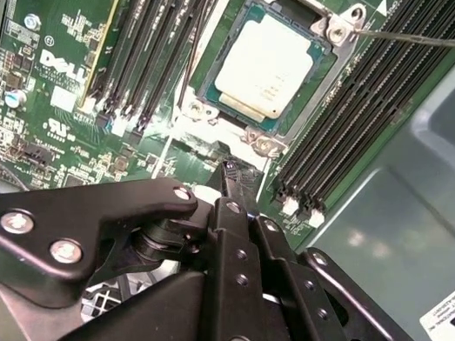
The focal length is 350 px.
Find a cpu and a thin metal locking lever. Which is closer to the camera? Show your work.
Cpu: pixel (270, 63), depth ≈ 18.2 cm
Thin metal locking lever: pixel (405, 37), depth ≈ 13.8 cm
Compare the depths: 13.8 < 18.2
Closer to the camera: thin metal locking lever
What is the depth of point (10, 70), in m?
0.195
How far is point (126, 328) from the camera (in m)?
0.065
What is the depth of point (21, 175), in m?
0.230
